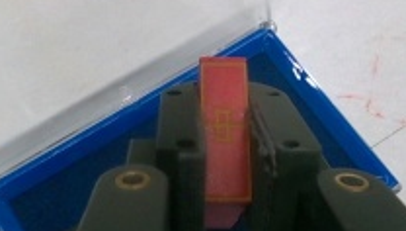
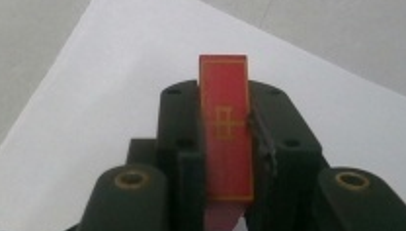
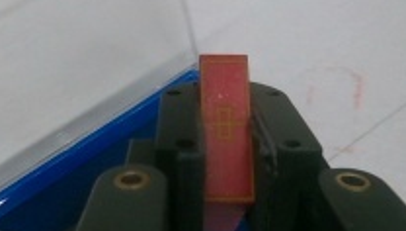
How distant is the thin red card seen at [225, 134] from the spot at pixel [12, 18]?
6.6 inches
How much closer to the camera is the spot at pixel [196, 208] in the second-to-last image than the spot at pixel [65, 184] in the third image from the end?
2.6 inches
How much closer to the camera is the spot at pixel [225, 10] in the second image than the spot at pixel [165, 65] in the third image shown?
2.3 inches
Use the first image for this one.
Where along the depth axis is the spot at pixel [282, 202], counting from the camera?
3.4 inches
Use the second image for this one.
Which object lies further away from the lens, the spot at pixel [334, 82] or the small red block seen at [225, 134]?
the spot at pixel [334, 82]
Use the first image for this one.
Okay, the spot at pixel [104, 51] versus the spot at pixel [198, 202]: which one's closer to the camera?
the spot at pixel [198, 202]
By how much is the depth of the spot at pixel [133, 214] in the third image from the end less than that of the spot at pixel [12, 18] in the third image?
6.0 inches
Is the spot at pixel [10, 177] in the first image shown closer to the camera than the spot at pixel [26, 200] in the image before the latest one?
no
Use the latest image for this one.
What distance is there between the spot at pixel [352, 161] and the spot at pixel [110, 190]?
5.6 inches
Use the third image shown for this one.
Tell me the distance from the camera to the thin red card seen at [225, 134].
4.0 inches
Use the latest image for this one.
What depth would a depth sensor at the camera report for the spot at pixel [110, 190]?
2.9 inches
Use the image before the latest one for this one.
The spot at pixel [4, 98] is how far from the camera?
5.2 inches
